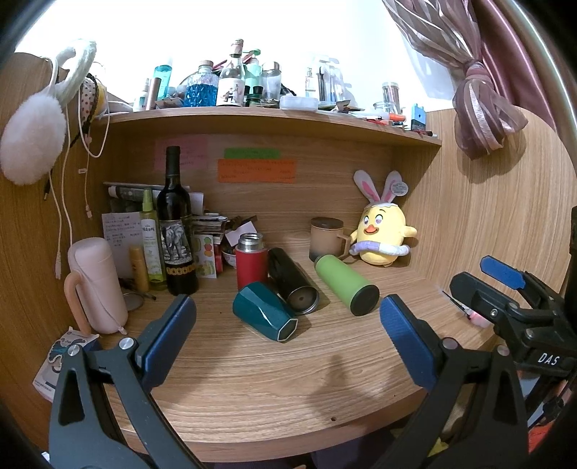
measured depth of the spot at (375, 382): 230 mm.
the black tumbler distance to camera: 388 mm.
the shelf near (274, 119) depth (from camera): 361 mm.
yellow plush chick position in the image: (382, 235)
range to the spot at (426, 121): 458 mm.
